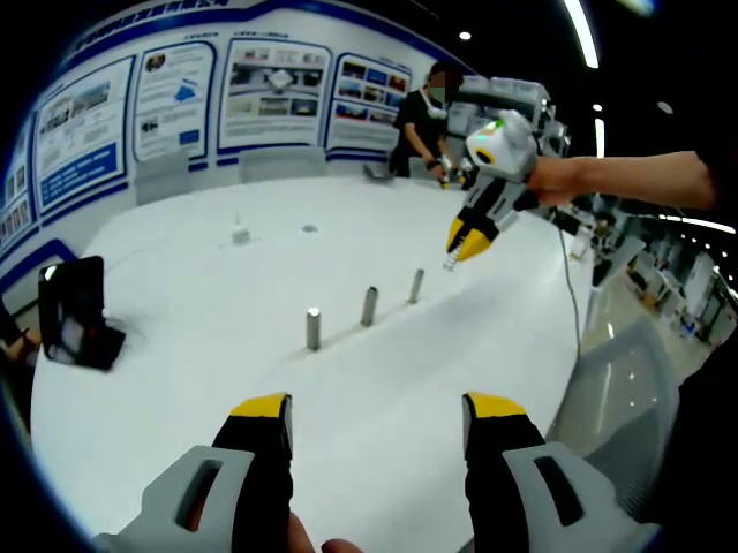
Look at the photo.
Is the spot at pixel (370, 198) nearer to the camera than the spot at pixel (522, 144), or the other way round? The spot at pixel (522, 144).
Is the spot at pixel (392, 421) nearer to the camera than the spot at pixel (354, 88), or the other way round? The spot at pixel (392, 421).
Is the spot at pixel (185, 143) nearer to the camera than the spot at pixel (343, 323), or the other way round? The spot at pixel (343, 323).
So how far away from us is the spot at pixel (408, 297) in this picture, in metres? 0.382 metres.
